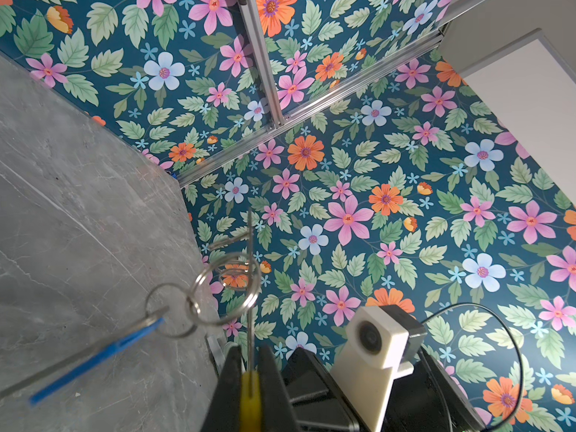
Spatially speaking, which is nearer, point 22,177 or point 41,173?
point 22,177

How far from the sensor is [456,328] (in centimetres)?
67.6

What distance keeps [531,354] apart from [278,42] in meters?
0.89

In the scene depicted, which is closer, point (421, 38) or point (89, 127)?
point (89, 127)

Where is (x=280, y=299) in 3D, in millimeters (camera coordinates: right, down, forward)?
(-28, 235, 745)

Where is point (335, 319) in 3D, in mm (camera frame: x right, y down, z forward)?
(124, 271, 715)

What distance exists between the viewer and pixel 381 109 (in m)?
0.84

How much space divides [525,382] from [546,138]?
0.58m

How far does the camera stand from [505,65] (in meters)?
0.86

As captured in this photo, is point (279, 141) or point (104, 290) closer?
point (104, 290)

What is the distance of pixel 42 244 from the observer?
275 mm

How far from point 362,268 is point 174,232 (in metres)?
0.53

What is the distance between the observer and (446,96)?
81.6 cm

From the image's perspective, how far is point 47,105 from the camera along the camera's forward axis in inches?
14.64

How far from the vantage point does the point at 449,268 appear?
708 mm

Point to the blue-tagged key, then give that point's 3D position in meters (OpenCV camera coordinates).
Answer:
(92, 364), at (-0.239, 0.171, 0.269)

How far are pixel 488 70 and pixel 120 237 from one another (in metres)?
1.11

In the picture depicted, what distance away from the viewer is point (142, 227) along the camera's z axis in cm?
50.1
